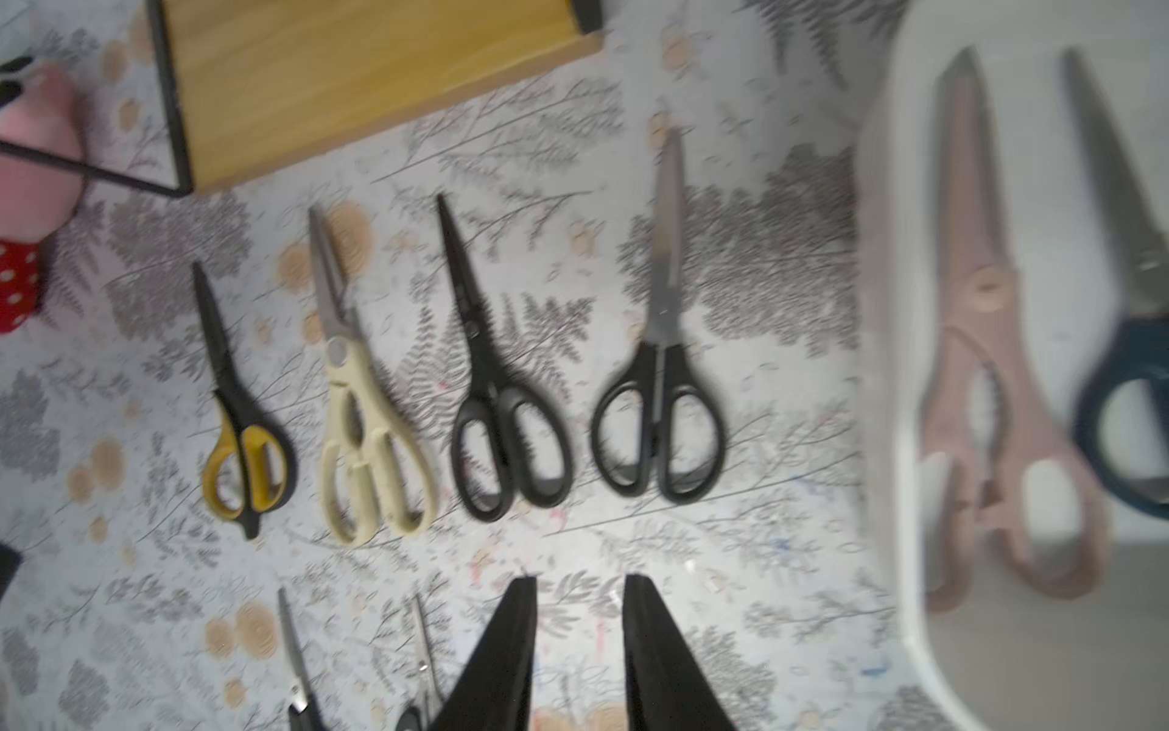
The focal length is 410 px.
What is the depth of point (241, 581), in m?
0.30
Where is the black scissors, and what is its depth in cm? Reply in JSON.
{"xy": [497, 394], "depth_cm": 22.7}
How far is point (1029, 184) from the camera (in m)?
0.17
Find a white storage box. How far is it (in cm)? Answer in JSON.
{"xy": [1029, 661], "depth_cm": 17.3}
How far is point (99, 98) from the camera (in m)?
0.31
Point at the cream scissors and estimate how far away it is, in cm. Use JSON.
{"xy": [371, 463], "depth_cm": 24.7}
